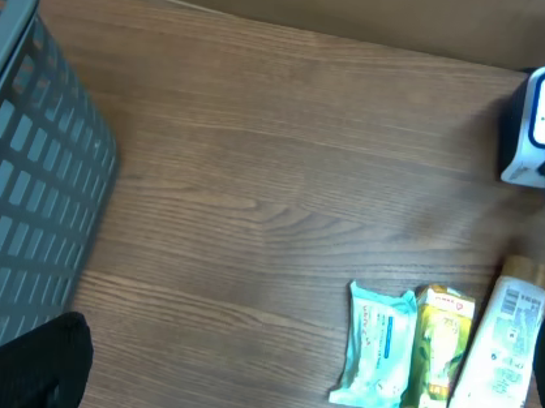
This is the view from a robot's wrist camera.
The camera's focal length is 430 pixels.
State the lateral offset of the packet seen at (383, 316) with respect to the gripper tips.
Right 0.083 m

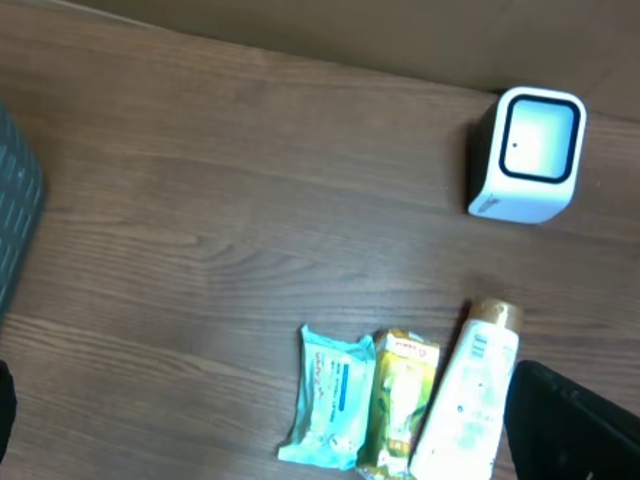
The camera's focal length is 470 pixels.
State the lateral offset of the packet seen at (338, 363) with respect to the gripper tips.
Right 0.083 m

